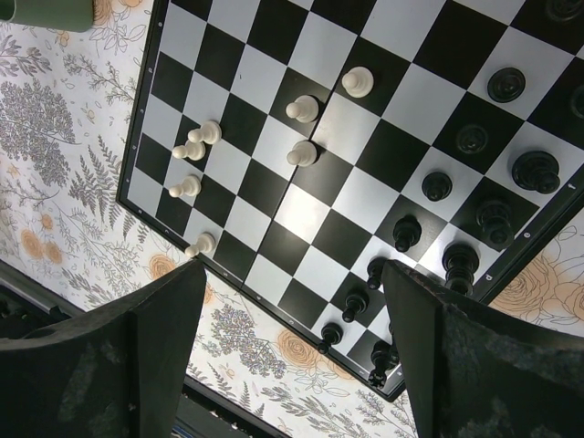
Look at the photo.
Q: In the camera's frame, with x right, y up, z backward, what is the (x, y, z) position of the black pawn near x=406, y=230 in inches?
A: (2.5, -0.2, -8.2)
